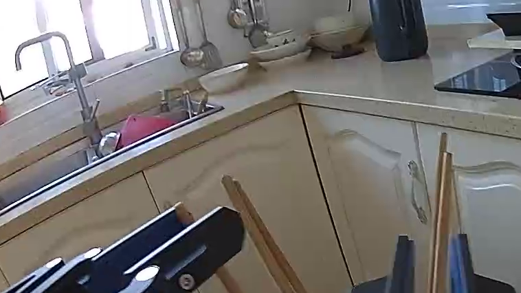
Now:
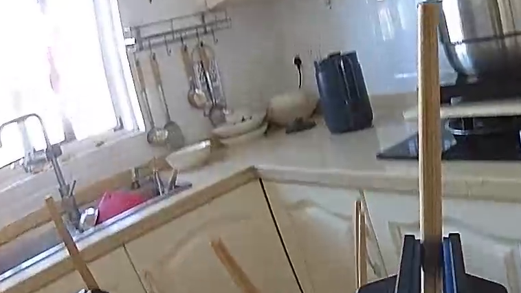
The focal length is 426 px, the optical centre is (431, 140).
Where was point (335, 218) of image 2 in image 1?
[381, 153]
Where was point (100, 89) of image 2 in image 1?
[133, 8]
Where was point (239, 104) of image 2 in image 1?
[282, 25]
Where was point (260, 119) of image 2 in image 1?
[304, 42]
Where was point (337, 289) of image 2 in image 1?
[376, 233]
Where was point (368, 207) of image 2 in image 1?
[419, 143]
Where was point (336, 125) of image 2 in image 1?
[388, 52]
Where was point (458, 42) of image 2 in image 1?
out of view
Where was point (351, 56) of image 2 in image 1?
out of view
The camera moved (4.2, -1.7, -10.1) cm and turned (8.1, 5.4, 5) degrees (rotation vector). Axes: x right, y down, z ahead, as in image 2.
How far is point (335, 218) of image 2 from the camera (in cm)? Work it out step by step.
Match in image 1: (381, 153)
Lens distortion: small
Without the rotation = (381, 153) rotated by (-8.1, -5.4, -5) degrees = (343, 221)
Shift in x = 343 − 335 = 8 px, too small to triangulate
Depth by eye ≈ 96.9 cm
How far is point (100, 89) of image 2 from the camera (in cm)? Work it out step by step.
Match in image 1: (133, 8)
Lens distortion: too large to triangulate
Depth by eye ≈ 123.8 cm
